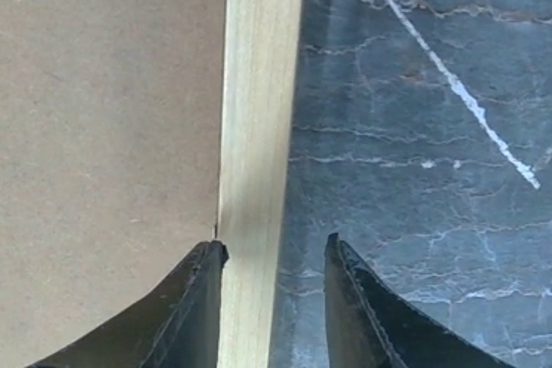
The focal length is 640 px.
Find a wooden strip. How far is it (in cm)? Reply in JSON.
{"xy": [266, 39], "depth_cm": 13.9}
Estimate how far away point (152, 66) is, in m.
0.15
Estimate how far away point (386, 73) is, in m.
0.15
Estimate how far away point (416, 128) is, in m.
0.16
